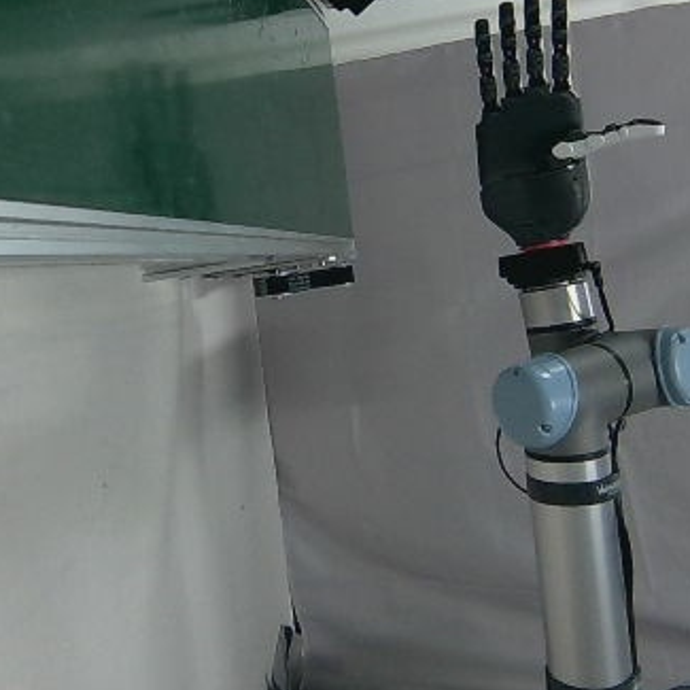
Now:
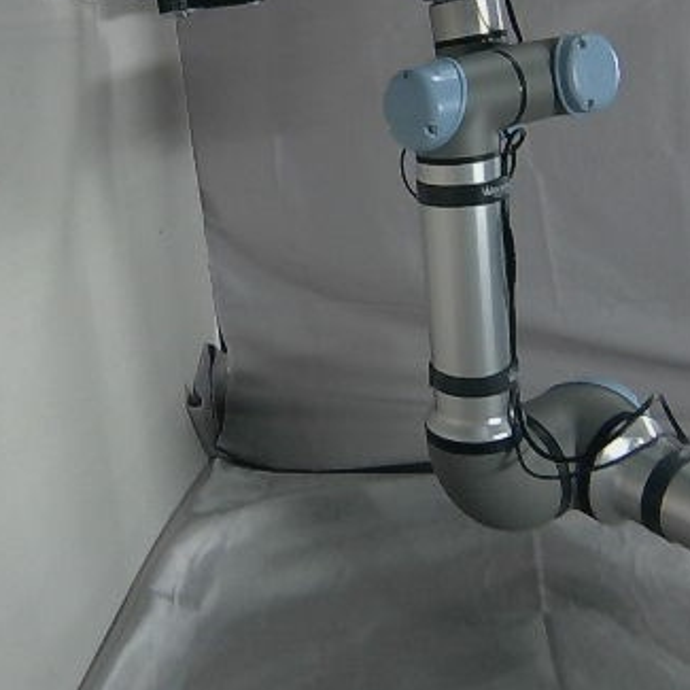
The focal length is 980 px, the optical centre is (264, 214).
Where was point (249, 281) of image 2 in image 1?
[325, 554]
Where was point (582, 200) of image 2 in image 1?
[668, 474]
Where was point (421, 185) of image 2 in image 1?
[532, 481]
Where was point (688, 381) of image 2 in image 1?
out of view
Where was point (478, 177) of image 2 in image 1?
[591, 474]
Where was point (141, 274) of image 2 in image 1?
[227, 555]
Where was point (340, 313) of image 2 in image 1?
[421, 590]
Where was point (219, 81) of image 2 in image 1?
[297, 351]
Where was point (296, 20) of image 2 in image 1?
[372, 292]
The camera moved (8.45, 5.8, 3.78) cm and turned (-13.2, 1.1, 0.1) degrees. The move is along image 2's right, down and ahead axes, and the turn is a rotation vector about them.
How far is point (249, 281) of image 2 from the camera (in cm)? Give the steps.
In image 1: (325, 554)
Lens distortion: small
Without the rotation = (325, 554) rotated by (13.2, -1.1, -0.1) degrees = (304, 316)
Parallax in x = 304 − 249 = 55 px
Pixels from centre = 304 − 264 = 40 px
Depth = (focal length × move right − pixels from centre × move ahead) ÷ parallax = (980 × 8.45 − 40 × 3.78) ÷ 55 = (8281 − 151.2) ÷ 55 = 8129.8 ÷ 55 = 147.8 cm
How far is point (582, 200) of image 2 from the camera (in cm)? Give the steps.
In image 1: (668, 474)
Lens distortion: small
Without the rotation = (668, 474) rotated by (13.2, -1.1, -0.1) degrees = (634, 241)
Parallax in x = 634 − 582 = 52 px
Pixels from centre = 634 − 264 = 370 px
Depth = (focal length × move right − pixels from centre × move ahead) ÷ parallax = (980 × 8.45 − 370 × 3.78) ÷ 52 = (8281 − 1398.6) ÷ 52 = 6882.4 ÷ 52 = 132.4 cm
